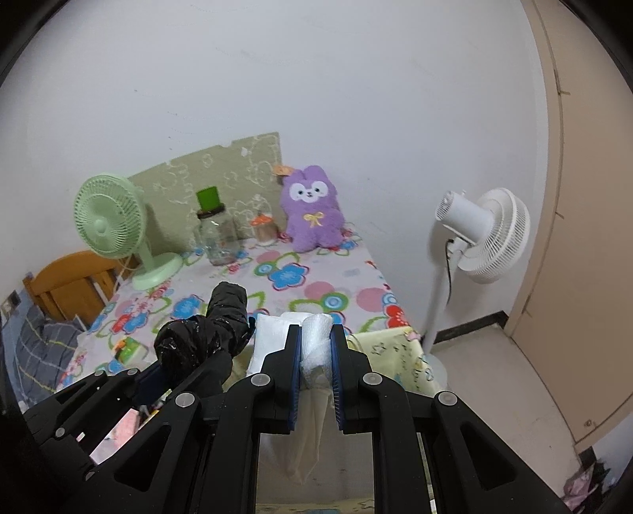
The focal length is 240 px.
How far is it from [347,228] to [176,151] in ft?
1.728

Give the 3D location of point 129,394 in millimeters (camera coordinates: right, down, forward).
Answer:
(-97, 65, 88)

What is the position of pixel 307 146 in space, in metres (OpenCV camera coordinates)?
(-0.019, -0.326, 0.579)

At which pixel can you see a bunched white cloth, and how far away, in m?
(315, 340), 0.105 m

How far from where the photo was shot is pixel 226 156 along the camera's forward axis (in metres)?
0.568

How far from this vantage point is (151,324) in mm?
412

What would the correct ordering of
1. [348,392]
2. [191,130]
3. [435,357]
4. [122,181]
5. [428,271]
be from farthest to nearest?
[435,357], [428,271], [191,130], [122,181], [348,392]

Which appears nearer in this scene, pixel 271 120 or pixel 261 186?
pixel 271 120

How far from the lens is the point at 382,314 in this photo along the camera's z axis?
1.201 ft

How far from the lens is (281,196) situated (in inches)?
22.90

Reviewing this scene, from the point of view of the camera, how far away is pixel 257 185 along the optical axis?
620 millimetres

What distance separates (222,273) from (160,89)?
1.820 feet

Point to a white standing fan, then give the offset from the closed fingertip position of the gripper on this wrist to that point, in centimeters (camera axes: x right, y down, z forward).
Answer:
(483,233), offset (45.2, -13.7, 40.7)

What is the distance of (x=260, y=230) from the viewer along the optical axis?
60.2 cm

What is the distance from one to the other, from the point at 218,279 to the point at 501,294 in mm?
1255

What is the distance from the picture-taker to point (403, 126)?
0.561 meters

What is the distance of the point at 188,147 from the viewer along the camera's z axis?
53.4 centimetres

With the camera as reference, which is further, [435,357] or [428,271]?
[435,357]

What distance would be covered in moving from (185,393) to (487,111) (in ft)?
3.121
